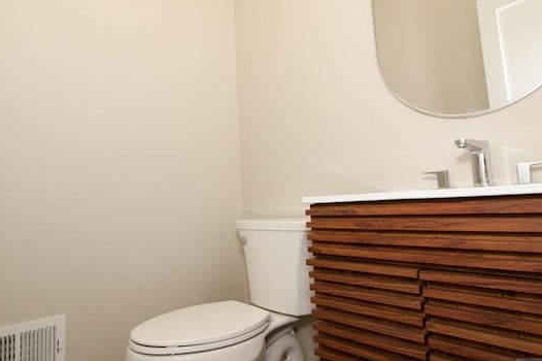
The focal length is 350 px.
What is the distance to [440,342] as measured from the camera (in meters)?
0.85

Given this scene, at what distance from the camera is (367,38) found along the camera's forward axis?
4.47 feet

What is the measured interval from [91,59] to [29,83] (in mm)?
254

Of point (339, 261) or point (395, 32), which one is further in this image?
point (395, 32)

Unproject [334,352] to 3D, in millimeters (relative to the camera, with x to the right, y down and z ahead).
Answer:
(187, 512, 1088)

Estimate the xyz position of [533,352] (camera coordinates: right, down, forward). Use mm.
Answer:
(506, 332, 725)

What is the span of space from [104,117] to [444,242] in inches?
50.4

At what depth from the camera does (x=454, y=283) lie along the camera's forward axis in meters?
0.83

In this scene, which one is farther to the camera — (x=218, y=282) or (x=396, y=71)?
(x=218, y=282)

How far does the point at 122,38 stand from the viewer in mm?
1482

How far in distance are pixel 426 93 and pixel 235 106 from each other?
3.28 feet

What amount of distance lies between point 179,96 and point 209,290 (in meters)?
0.93

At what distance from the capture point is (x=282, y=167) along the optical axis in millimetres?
1658

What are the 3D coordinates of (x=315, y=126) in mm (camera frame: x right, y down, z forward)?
(189, -232, 1522)

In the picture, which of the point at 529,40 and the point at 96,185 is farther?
the point at 96,185

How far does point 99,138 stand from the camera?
4.54 feet

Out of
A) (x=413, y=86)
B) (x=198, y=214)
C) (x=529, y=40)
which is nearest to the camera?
(x=529, y=40)

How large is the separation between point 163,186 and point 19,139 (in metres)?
0.57

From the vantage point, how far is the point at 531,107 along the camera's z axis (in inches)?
39.7

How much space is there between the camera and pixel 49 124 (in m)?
1.26

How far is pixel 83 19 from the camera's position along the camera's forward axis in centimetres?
137

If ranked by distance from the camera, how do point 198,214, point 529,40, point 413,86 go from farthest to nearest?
point 198,214, point 413,86, point 529,40

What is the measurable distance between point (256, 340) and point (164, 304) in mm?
603
